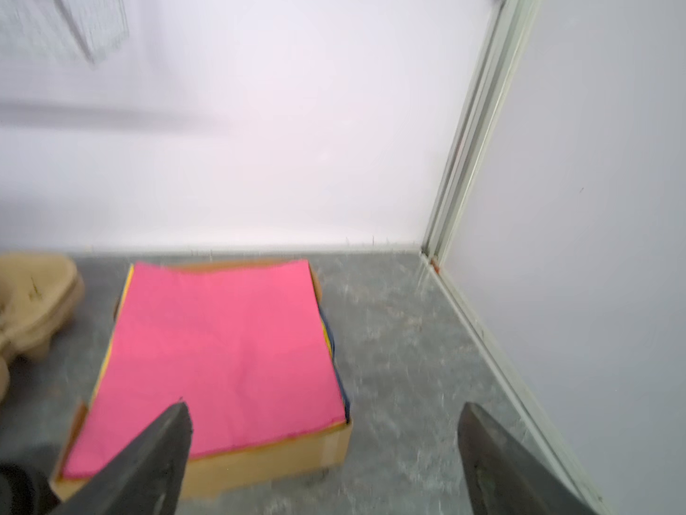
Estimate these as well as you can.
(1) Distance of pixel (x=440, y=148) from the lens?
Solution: roughly 509mm
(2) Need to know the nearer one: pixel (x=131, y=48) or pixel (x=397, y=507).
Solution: pixel (x=397, y=507)
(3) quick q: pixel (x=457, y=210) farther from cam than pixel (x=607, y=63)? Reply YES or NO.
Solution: YES
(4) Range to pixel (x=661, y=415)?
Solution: roughly 287mm
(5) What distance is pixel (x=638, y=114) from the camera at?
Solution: roughly 292mm
